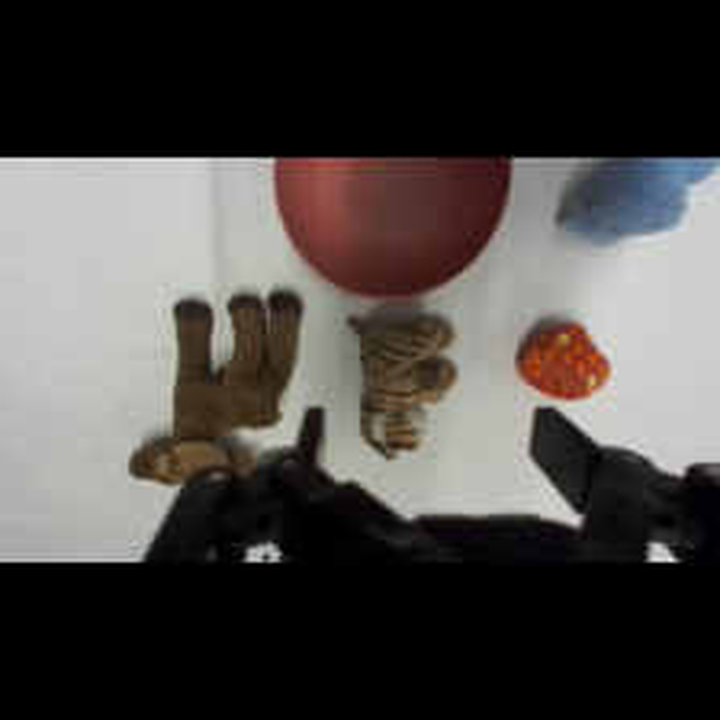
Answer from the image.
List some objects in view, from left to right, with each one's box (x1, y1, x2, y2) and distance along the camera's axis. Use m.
- brown camel plush toy: [132, 292, 302, 485]; 0.348 m
- red bowl: [276, 158, 511, 299]; 0.356 m
- tiger plush toy: [350, 318, 460, 460]; 0.342 m
- orange patterned beanbag: [518, 325, 611, 402]; 0.348 m
- blue plush toy: [559, 158, 720, 244]; 0.285 m

